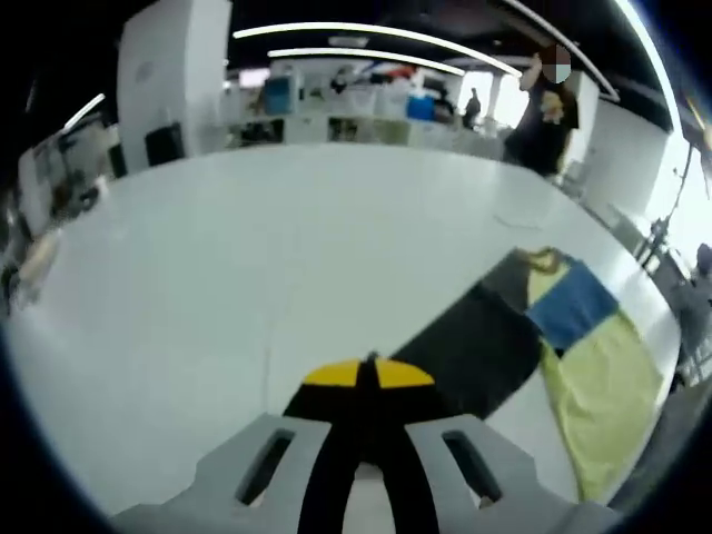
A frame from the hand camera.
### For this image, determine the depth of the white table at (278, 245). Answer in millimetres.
332

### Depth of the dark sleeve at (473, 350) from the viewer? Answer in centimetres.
22.3

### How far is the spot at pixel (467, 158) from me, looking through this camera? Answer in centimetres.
88.7

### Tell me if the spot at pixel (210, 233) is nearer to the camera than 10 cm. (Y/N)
N.

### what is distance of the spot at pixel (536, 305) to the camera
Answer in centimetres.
27.5

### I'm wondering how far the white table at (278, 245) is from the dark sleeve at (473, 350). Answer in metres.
0.293

